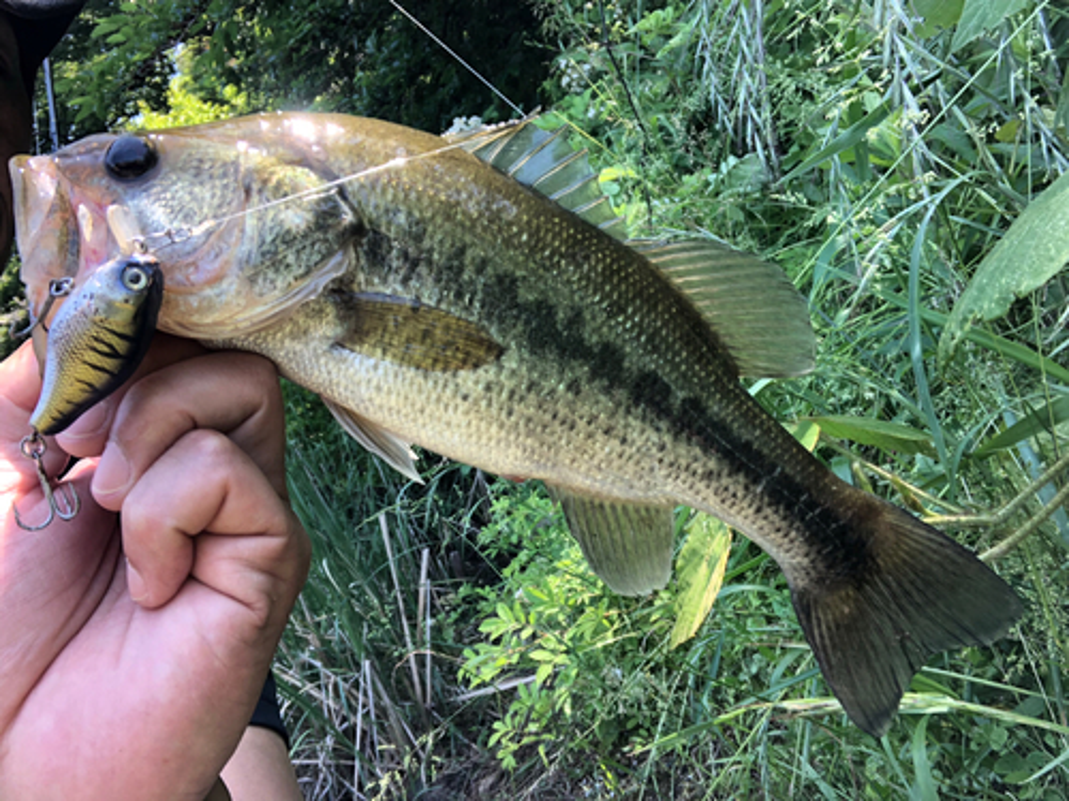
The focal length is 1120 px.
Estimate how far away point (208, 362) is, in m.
0.30
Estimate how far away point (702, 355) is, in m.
0.34
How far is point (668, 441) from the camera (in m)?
0.33
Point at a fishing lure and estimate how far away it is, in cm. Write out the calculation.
Pixel: (90, 357)
Edge pixels: (22, 526), (133, 255)
Size in the image = sqrt((133 - 22)**2 + (526 - 255)**2) = 293 px
Actual size ~ 7.0 cm
Distance from the camera = focal length * actual size / size in the image = 1120 * 7.0 / 293 = 26.8 cm
